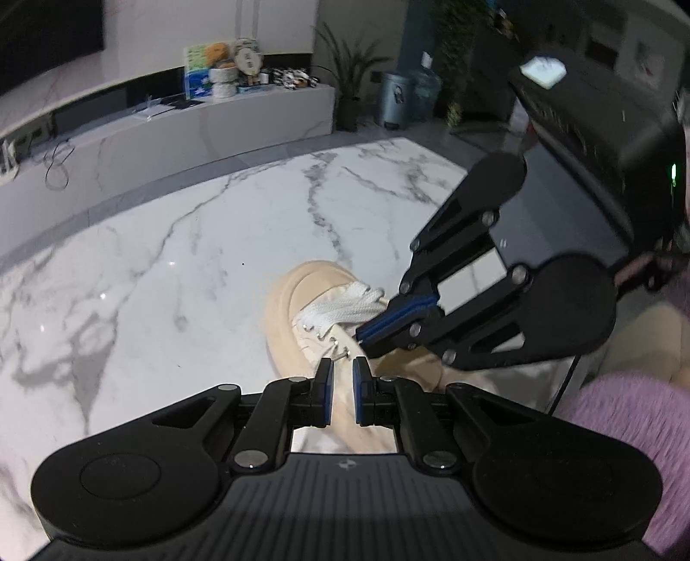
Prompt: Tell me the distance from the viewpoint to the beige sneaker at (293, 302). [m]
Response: ~0.27 metres

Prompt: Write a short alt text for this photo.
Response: Black grippers with blue-tipped jaws reach for a pale shoe with white laces on a veined marble surface.

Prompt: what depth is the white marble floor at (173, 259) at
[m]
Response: ~0.37 metres

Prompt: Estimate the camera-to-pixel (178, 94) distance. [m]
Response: ~1.33 metres

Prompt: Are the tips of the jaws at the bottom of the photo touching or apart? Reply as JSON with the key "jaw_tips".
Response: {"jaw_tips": "apart"}

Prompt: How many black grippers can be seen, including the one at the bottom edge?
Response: Two

